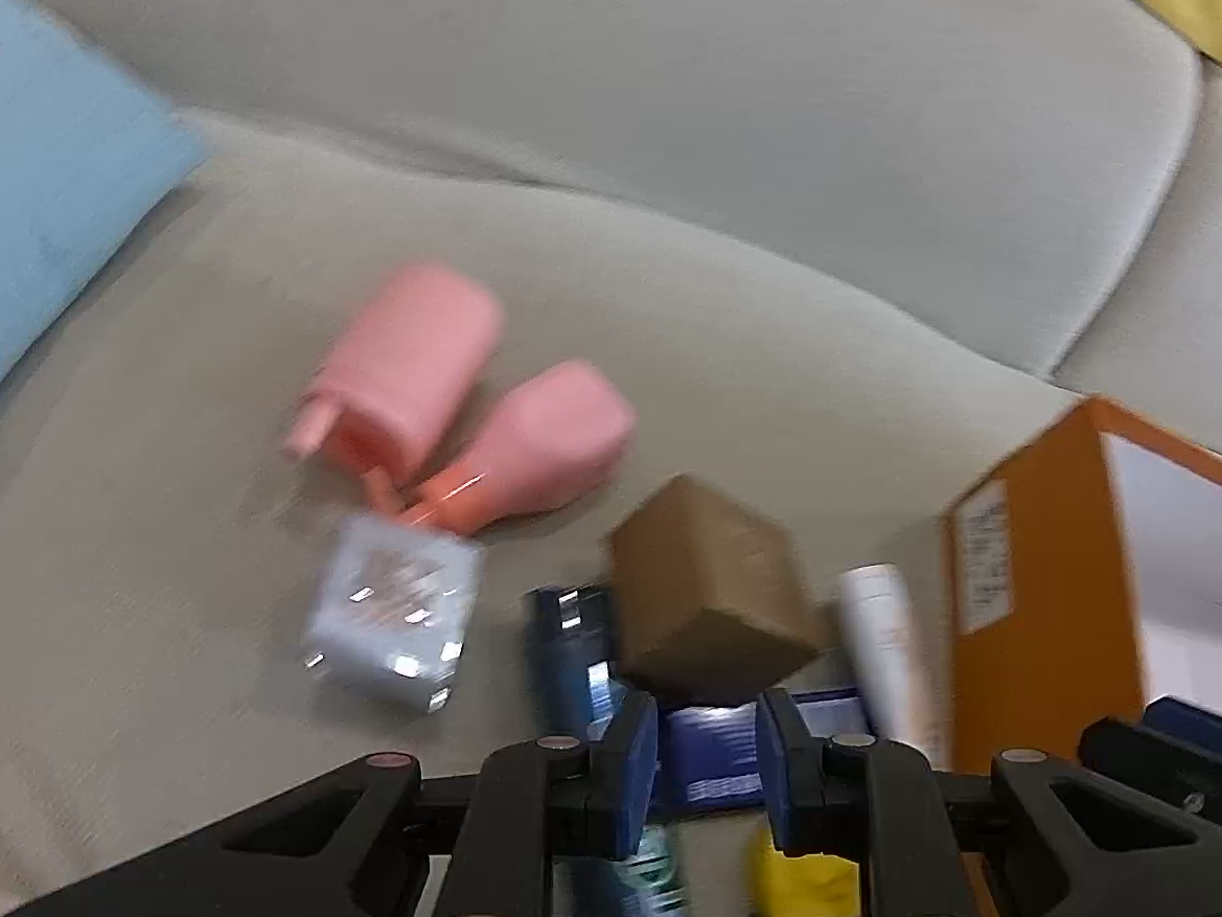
Would the brown carton go between two walls 2.7cm apart? True or false?
Answer:
false
Order the brown carton and the white tube by distance to the camera: which is closest?
Answer:
the brown carton
How far apart are the white tube at [878, 641] and the brown carton at [707, 594] in real space, point to point?
Answer:
8.8cm
